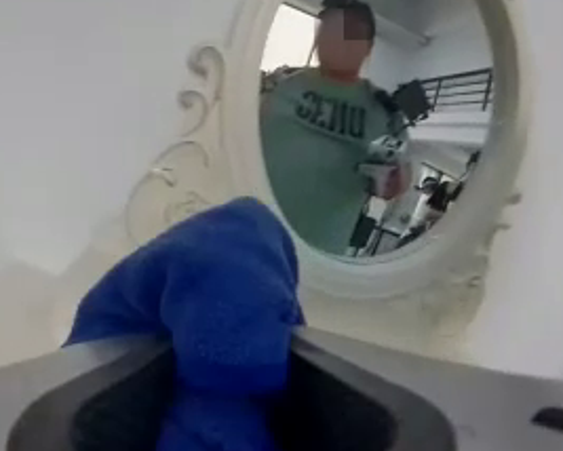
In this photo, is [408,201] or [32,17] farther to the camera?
[408,201]

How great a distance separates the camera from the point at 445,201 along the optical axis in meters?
0.55

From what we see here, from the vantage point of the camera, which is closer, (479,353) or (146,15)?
(146,15)

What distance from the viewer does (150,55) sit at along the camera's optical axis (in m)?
0.37

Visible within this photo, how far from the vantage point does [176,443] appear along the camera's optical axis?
0.299ft

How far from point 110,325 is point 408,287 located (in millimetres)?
513

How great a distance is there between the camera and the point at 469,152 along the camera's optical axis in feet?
1.77

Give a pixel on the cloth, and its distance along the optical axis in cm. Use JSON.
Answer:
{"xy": [214, 308], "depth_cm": 9.6}

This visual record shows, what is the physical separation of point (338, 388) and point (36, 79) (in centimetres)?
50.4

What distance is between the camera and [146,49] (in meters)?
0.36

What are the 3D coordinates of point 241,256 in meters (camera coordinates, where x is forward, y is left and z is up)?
(0.104, 0.013, -0.010)

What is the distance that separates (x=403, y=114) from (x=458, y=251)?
0.25m

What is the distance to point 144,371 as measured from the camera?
3.32 inches

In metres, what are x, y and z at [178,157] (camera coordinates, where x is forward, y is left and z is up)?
(0.398, 0.136, 0.089)

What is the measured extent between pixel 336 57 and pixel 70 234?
489mm

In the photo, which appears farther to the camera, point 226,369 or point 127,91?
point 127,91

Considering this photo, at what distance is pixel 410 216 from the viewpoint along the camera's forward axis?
54.8 cm

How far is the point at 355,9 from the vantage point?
43.4cm
